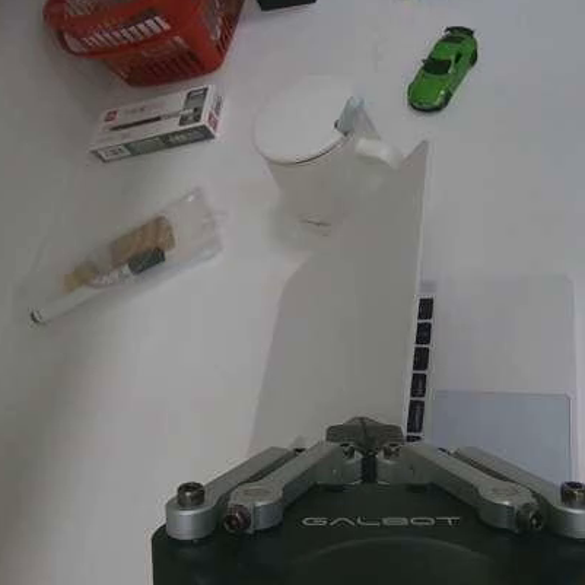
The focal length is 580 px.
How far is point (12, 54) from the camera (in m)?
0.58
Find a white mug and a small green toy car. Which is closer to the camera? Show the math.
White mug: pixel (317, 137), depth ≈ 39.9 cm
Small green toy car: pixel (452, 57), depth ≈ 48.7 cm
Compare the depths: 39.9 < 48.7
Closer: white mug
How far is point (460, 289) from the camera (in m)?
0.40
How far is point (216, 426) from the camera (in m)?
0.44
